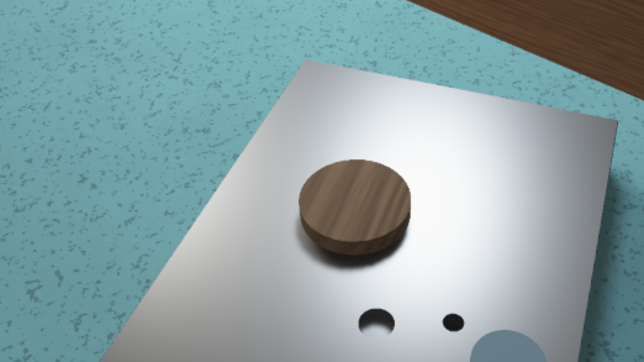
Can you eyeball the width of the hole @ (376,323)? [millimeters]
~14 mm.
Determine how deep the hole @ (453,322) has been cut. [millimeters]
~8 mm.
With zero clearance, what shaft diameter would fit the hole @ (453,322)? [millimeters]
~9 mm.
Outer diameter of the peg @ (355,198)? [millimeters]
~49 mm.
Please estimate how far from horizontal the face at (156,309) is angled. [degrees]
~0°.
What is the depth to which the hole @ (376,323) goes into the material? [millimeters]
~5 mm.
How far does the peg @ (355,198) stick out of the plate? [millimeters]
~9 mm.
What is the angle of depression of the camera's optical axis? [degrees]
~45°.
